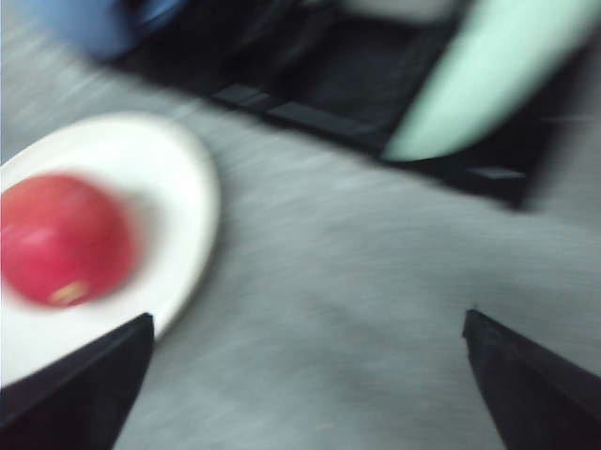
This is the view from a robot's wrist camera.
Of the surface at (380, 46) and the surface at (165, 295), nearest the camera position is the surface at (165, 295).
Along the camera's viewing axis, the surface at (463, 83) is 148mm out.
The surface at (235, 124) and the surface at (93, 216) sit about 130mm from each other.
